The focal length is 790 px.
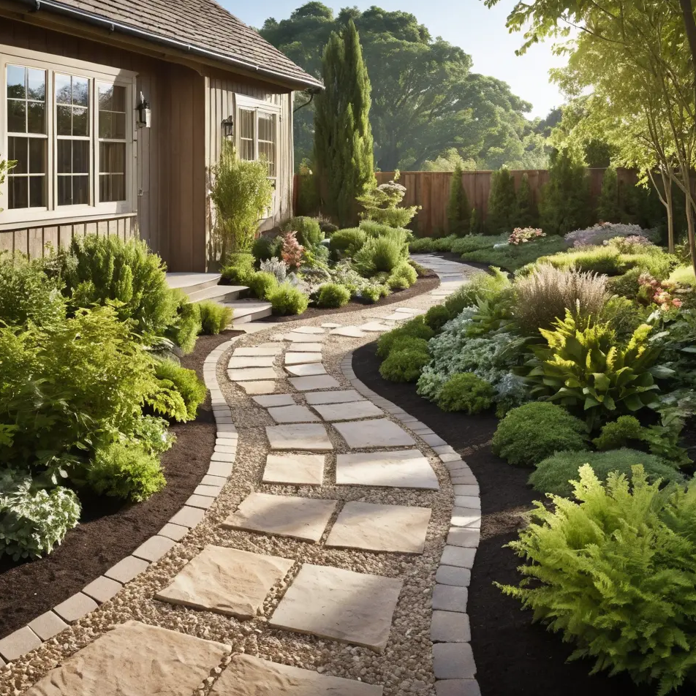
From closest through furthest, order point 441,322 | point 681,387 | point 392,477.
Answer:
1. point 392,477
2. point 681,387
3. point 441,322

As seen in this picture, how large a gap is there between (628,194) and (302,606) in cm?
1644

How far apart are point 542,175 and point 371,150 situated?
4245 mm

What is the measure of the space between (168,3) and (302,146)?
2553cm

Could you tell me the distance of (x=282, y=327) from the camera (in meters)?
9.21

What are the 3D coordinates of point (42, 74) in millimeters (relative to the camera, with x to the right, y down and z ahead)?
(-3137, -2814, 8052)

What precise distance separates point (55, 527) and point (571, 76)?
965 centimetres

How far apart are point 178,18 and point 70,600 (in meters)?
9.26

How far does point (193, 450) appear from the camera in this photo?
195 inches

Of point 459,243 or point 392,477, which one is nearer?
point 392,477

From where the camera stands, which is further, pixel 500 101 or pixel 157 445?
pixel 500 101

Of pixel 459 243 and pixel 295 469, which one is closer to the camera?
pixel 295 469

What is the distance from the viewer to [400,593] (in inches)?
129

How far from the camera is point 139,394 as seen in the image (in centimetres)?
418

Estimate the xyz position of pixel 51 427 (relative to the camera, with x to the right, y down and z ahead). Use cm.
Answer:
(-149, 40, 396)

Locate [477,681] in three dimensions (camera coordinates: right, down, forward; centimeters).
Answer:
(43, 112, 264)

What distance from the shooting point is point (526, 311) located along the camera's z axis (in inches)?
258

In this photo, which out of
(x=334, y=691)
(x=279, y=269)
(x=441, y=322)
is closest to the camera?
(x=334, y=691)

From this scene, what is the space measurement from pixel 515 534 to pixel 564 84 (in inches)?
358

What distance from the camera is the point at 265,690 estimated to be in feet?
8.54

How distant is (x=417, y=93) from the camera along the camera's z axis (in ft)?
124

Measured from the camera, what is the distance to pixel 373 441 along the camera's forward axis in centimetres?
528

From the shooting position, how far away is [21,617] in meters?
2.97
